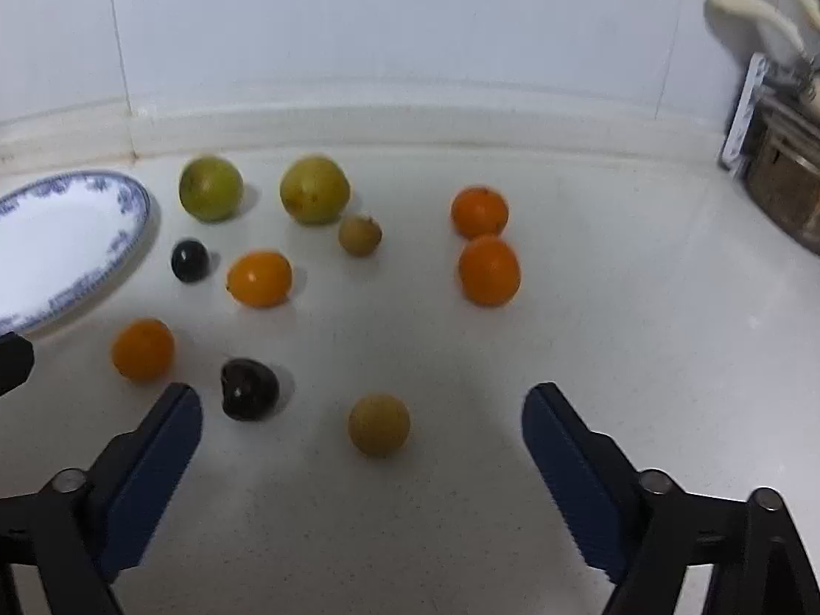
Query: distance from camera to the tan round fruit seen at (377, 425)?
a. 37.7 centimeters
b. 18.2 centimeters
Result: b
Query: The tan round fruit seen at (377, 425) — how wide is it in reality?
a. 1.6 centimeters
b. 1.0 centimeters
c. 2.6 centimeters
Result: c
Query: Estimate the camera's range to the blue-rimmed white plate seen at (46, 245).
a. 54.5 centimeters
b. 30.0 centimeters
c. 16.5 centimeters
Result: b
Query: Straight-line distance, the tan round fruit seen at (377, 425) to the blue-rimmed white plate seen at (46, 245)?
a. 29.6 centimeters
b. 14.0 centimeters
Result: a
